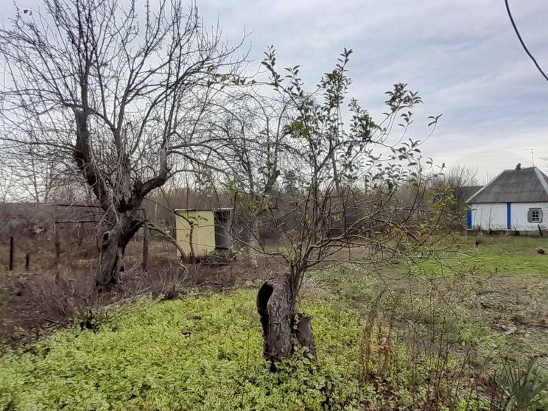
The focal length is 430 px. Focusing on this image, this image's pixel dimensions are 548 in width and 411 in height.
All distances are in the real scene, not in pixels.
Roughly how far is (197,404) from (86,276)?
666 cm

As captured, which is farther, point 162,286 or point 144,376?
point 162,286

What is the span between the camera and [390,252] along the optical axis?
466cm

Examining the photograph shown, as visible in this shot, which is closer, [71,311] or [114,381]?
[114,381]

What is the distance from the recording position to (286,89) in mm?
4565

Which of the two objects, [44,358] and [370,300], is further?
[370,300]

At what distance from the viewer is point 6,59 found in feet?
23.9

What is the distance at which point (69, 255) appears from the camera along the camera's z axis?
12.0m

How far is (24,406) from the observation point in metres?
3.43

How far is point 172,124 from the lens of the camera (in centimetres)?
800

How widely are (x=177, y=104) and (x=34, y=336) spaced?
439 centimetres

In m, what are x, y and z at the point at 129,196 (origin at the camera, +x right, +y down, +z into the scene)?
(-2.54, -0.15, 7.77)

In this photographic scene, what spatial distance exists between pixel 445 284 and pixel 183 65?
21.8ft

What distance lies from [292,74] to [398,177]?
5.17 ft

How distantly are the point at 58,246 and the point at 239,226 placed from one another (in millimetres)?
6414

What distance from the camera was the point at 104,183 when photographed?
24.3 feet

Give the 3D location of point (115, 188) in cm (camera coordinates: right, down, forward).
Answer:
(-272, -29, 760)

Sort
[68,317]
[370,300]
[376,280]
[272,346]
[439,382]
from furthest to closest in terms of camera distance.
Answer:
[376,280]
[370,300]
[68,317]
[272,346]
[439,382]

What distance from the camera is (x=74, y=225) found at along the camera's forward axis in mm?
11132

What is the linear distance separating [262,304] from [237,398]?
123 centimetres

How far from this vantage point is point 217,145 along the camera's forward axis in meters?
8.08

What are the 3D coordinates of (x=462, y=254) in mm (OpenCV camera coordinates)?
(2642, 688, 5792)

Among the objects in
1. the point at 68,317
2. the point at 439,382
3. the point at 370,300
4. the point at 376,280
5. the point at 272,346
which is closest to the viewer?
the point at 439,382
